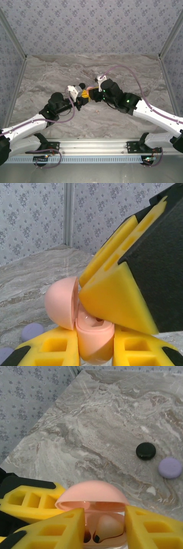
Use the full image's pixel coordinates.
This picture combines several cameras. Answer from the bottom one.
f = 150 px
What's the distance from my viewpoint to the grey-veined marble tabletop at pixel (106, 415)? ~49.9 centimetres.
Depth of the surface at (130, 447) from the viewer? ~40.2 centimetres.
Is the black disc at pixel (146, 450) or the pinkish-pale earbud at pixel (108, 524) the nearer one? The pinkish-pale earbud.
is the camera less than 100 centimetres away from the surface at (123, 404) Yes.
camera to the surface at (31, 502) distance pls ~10.9 centimetres.
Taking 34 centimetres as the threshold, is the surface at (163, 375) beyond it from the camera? Yes.
